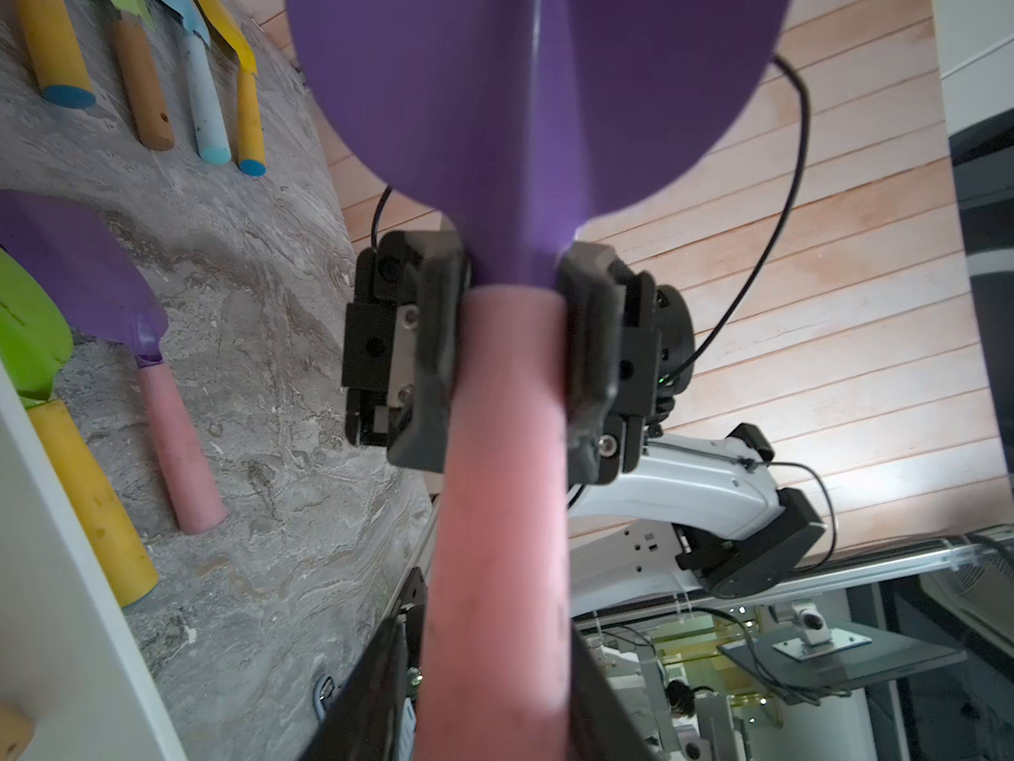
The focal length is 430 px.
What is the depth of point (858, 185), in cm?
63.2
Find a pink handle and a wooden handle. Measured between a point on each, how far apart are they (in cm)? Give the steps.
Pink handle: pixel (197, 503), depth ≈ 26.4 cm
Wooden handle: pixel (134, 51), depth ≈ 30.0 cm
Gap in the image plane ≈ 29.7 cm
Depth gap = 30.0 − 26.4 = 3.6 cm
Straight-line distance = √(gap in the image plane² + depth gap²) = √(29.7² + 3.6²) = 29.9 cm
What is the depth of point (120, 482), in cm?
24.3
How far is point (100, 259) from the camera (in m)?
0.24
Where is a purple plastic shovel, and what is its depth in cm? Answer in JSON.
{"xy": [53, 233], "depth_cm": 22.6}
